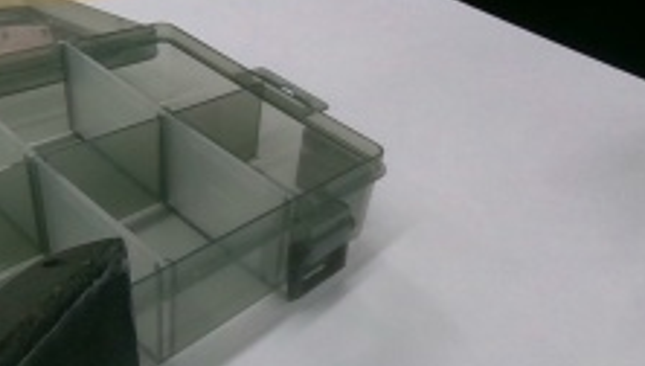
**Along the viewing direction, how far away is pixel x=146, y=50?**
0.28 m

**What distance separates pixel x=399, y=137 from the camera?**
0.32 m

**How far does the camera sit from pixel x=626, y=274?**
0.26 m

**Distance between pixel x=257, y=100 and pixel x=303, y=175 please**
0.04 m

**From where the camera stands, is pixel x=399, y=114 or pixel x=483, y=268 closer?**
pixel x=483, y=268

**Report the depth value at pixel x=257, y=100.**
0.26 m

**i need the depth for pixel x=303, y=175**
0.25 m

